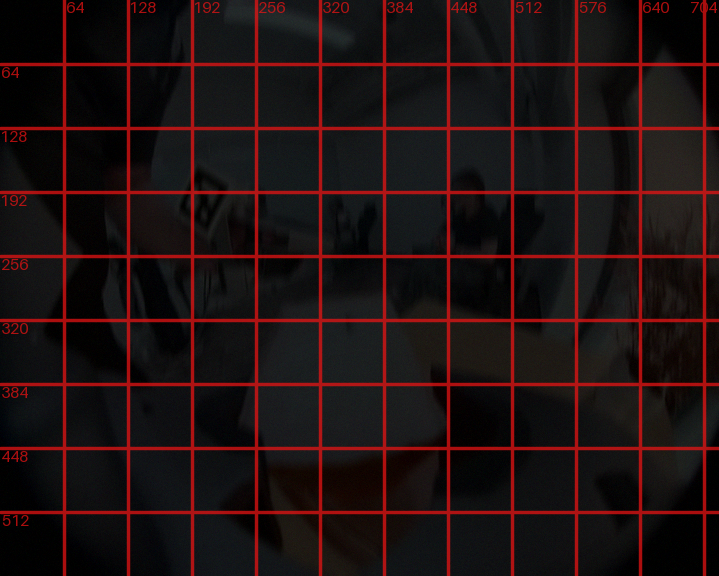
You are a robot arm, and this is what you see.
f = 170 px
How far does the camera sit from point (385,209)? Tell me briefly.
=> Roughly 9.1 ft.
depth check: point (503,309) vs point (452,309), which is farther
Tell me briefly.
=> Point (503,309) is further away.
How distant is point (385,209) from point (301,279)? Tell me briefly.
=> approx 6.2 ft
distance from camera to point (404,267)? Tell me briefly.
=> The depth is 9.0 ft.
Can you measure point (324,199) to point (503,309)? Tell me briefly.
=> Just about 10.6 ft.
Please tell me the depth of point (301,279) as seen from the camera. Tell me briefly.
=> 9.2 ft or so.
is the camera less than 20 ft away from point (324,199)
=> Yes.
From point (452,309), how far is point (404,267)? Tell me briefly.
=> Estimated: 8.1 ft.
